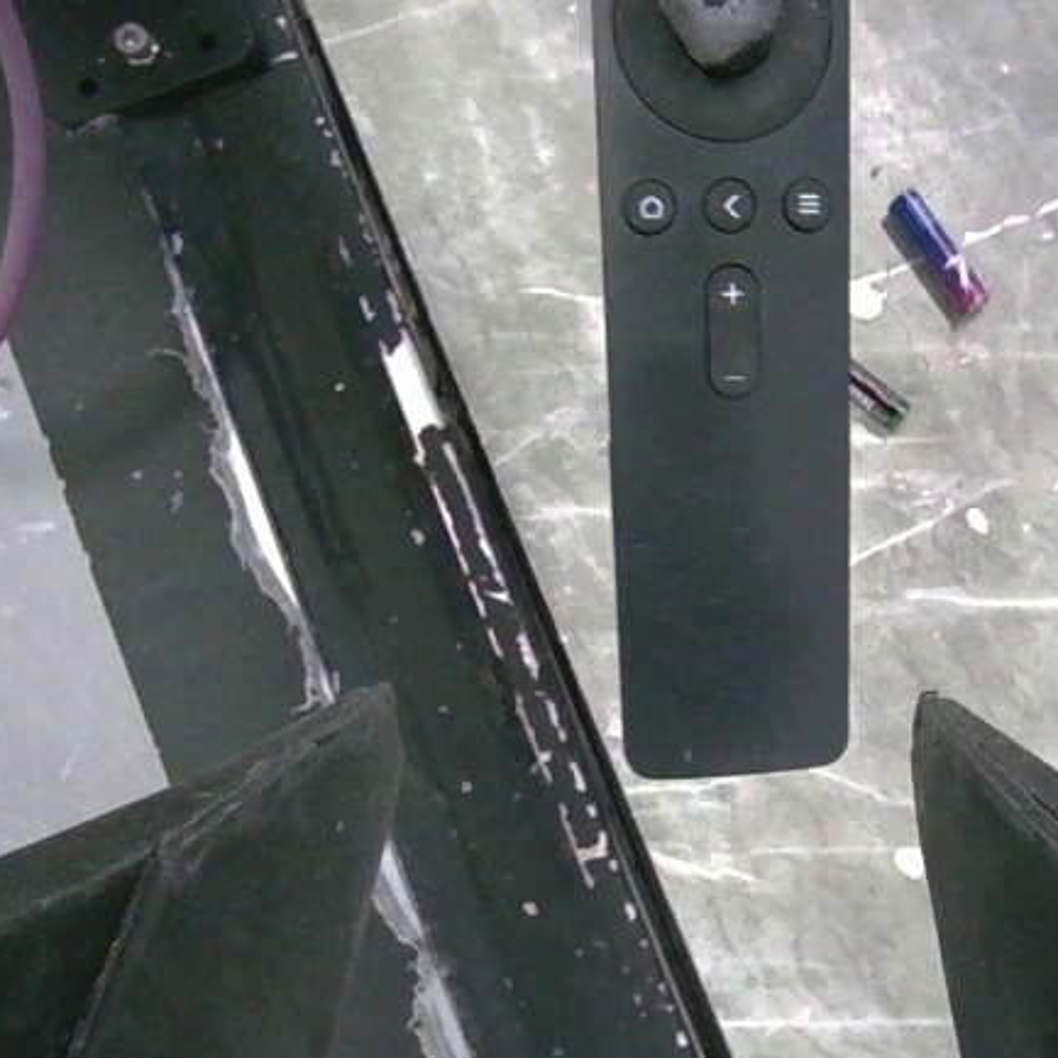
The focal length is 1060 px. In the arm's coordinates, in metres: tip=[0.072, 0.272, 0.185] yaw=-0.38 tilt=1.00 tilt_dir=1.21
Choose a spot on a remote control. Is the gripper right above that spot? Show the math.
Remote control: pixel (719, 72)
Spot straight below the gripper: (659, 715)
Error right in the image ≈ 0.010 m
Error up in the image ≈ 0.091 m
Image right, in the arm's axes = (cos(yaw), sin(yaw)) = (cos(-0.38), sin(-0.38)) = (0.929, -0.371)
Image up, in the arm's axes = (-sin(yaw), cos(yaw)) = (0.371, 0.929)
Move = error right × image right + error up × image up = 0.010 × (0.929, -0.371) + 0.091 × (0.371, 0.929) = (0.043, 0.081) m
Target = tip + move = (0.072, 0.272) + (0.043, 0.081) = (0.115, 0.353) m
Distance to move = √(0.043² + 0.081²) = 0.092 m
Lined up (within 0.02 m)? 0.092 ≥ 0.02, so no
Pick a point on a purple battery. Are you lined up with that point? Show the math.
Purple battery: pixel (912, 218)
Spot straight below the gripper: (659, 715)
Error right in the image ≈ 0.070 m
Error up in the image ≈ 0.155 m
Image right, in the arm's axes = (cos(yaw), sin(yaw)) = (cos(-0.38), sin(-0.38)) = (0.929, -0.371)
Image up, in the arm's axes = (-sin(yaw), cos(yaw)) = (0.371, 0.929)
Move = error right × image right + error up × image up = 0.070 × (0.929, -0.371) + 0.155 × (0.371, 0.929) = (0.123, 0.118) m
Target = tip + move = (0.072, 0.272) + (0.123, 0.118) = (0.195, 0.390) m
Distance to move = √(0.123² + 0.118²) = 0.170 m
Lined up (within 0.02 m)? 0.170 ≥ 0.02, so no
